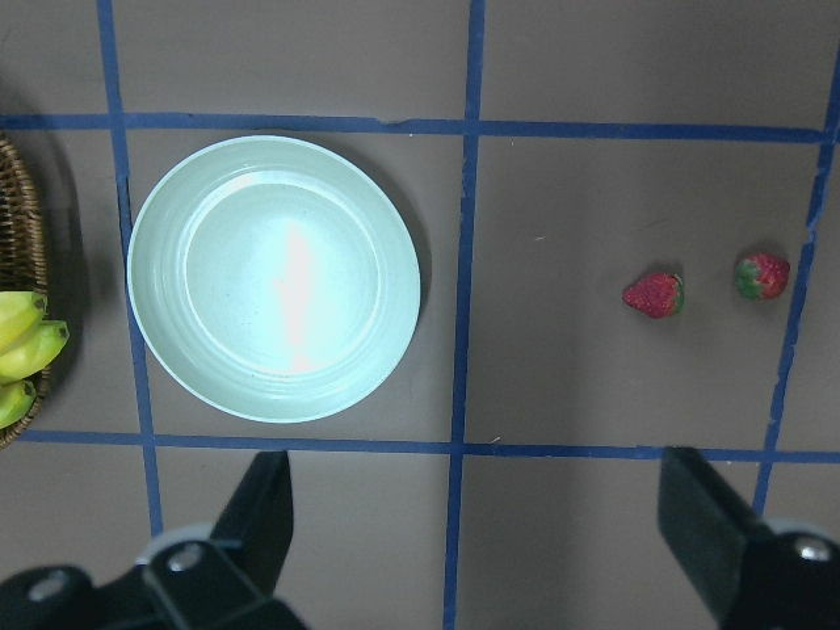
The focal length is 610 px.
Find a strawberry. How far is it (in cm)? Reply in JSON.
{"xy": [658, 295], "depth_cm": 40.9}
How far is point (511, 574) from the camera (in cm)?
49.8
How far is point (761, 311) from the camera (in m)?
0.439
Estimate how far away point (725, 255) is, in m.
0.429
